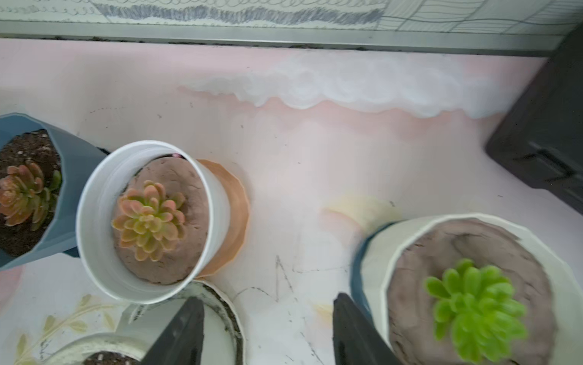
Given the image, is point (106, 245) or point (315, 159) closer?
point (106, 245)

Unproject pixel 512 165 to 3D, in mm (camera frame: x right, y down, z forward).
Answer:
(244, -20, 313)

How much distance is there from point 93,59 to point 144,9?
10.7cm

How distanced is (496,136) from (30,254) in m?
0.487

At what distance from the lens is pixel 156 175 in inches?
9.08

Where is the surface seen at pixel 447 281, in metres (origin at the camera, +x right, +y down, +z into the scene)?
(0.112, 0.066, 0.204)

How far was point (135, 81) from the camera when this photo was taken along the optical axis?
1.130 feet

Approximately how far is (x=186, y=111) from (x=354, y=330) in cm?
33.8

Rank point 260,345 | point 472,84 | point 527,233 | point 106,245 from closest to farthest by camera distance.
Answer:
point 527,233, point 106,245, point 260,345, point 472,84

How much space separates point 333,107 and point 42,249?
343mm

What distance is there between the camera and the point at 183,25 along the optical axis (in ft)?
1.203

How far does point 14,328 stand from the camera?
0.320m

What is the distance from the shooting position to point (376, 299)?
21.3cm

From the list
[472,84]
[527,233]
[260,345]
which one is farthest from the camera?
[472,84]

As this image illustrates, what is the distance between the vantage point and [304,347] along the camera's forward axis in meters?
0.320

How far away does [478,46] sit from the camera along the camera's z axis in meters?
0.364

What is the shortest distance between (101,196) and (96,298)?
17.9cm

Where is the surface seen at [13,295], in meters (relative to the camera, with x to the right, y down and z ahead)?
(-0.383, 0.145, 0.322)

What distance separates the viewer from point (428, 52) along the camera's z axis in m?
0.361

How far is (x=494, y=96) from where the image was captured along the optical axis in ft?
1.127

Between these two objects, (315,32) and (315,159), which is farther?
(315,32)

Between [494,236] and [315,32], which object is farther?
[315,32]

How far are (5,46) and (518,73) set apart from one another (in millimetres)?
750
